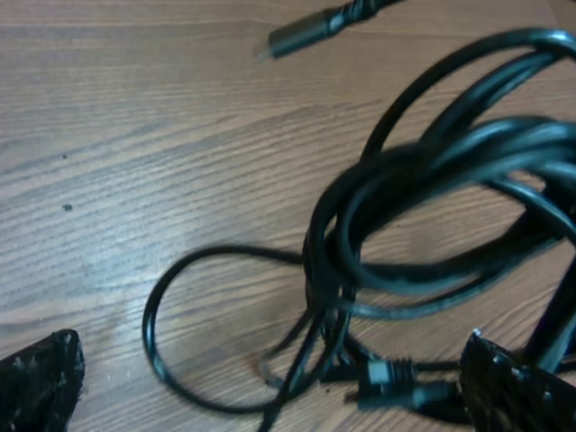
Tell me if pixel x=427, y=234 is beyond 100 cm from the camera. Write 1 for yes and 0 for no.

0

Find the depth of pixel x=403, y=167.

9.4 cm from the camera.

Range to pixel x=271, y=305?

33.7 cm or so.

